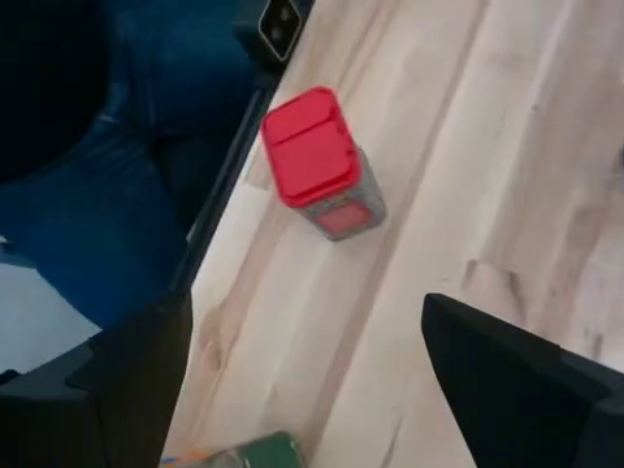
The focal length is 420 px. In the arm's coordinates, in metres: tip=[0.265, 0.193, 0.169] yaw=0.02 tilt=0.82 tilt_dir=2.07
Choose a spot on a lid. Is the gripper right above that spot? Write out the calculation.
Lid: at (308, 141)
Going straight down, the gripper lands at: (415, 354)
Error right in the picture ≈ -0.032 m
Error up in the picture ≈ 0.110 m
Picture right, in the arm's axes = (cos(yaw), sin(yaw)) = (cos(0.02), sin(0.02)) = (1.000, 0.020)
Picture up, in the arm's axes = (-sin(yaw), cos(yaw)) = (-0.020, 1.000)
Move = error right · picture right + error up · picture up = -0.032 · (1.000, 0.020) + 0.110 · (-0.020, 1.000) = (-0.034, 0.109) m
New position = tip + move = (0.265, 0.193) + (-0.034, 0.109) = (0.231, 0.302) m
Length of the move = √((-0.034)² + 0.109²) = 0.114 m
Lined up (within 0.02 m)? 0.114 ≥ 0.02, so no
